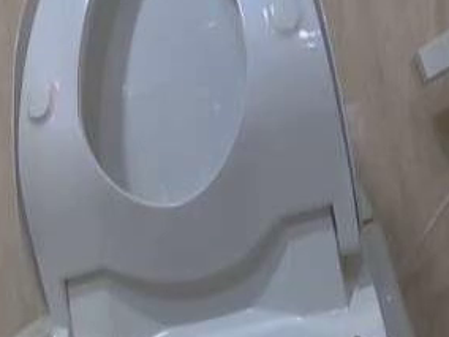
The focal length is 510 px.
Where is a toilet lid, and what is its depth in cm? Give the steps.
Position in the image: (182, 130)
Edges: (16, 102), (325, 31)
Apparent span = √((325 - 16)² + (102 - 31)²) = 317 px
True span ≈ 36.3 cm
Distance from the camera = focal length · true span / apparent span = 510 · 36.3 / 317 = 58.4 cm
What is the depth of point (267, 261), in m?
0.540
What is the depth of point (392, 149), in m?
0.810
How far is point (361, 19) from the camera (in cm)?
84.5
